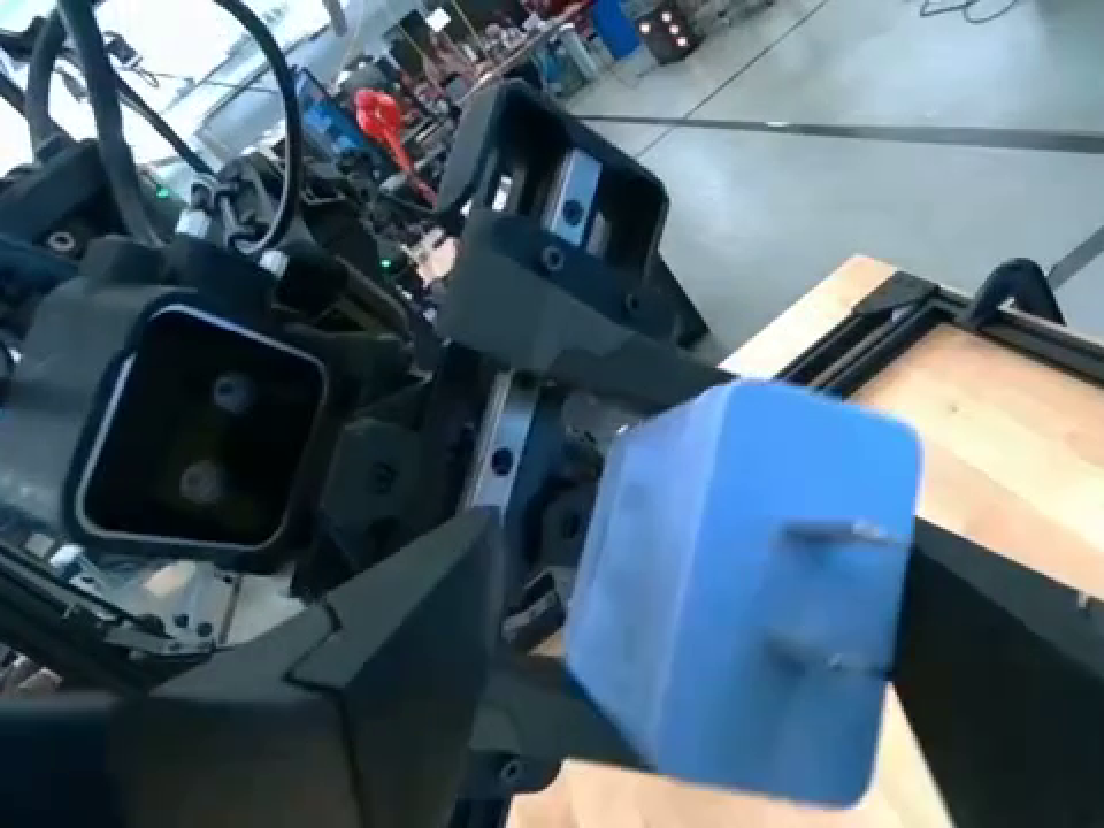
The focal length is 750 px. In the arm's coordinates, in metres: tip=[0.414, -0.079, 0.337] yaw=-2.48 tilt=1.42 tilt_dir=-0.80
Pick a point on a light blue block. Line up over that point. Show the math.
Light blue block: at (730, 635)
Spot straight below the gripper: (689, 536)
Gap right in the image ≈ 0.007 m
Gap up in the image ≈ -0.027 m
Image right, in the arm's axes = (cos(yaw), sin(yaw)) = (cos(-2.48), sin(-2.48)) = (-0.789, -0.614)
Image up, in the arm's axes = (-sin(yaw), cos(yaw)) = (0.614, -0.789)
Move = gap right × image right + gap up × image up = 0.007 × (-0.789, -0.614) + (-0.027) × (0.614, -0.789) = (-0.022, 0.017) m
Target = tip + move = (0.414, -0.079) + (-0.022, 0.017) = (0.392, -0.062) m
Distance to move = √((-0.022)² + 0.017²) = 0.028 m
Lined up before the move (within 0.02 m)? 0.028 ≥ 0.02, so no
